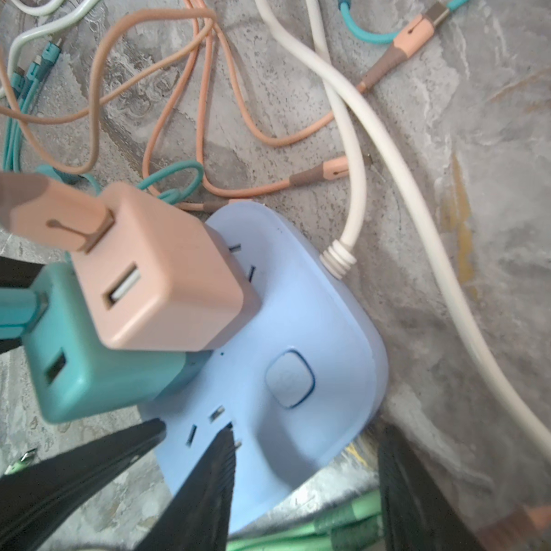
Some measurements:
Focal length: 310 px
Query: Would pulling the teal plug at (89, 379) toward the button at (288, 375) mean dragging it to the right in the image?
Result: yes
Query: If you cut the picture in two and binned the half without the teal plug, which half, left or right, did you bin?
Result: right
